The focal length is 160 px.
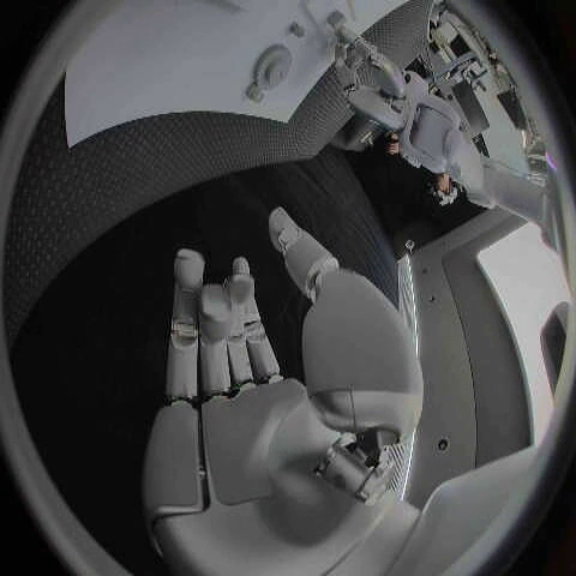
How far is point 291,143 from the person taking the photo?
425 millimetres

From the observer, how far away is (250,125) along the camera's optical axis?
0.795ft

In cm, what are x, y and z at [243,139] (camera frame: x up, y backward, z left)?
(23.7, -26.6, 8.0)

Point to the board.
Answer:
(167,61)

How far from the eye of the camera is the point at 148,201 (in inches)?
7.48

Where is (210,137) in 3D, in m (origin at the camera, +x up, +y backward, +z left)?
(0.192, -0.200, 0.116)

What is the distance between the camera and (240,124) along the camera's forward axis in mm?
223

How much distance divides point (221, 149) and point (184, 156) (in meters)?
0.079

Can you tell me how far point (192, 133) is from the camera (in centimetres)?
16.7

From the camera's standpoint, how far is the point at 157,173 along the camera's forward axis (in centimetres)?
17.0

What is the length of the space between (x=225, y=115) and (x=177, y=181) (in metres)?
0.118

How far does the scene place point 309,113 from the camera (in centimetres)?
33.0

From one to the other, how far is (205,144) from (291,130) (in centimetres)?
25.9

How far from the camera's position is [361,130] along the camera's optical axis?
3.496 ft
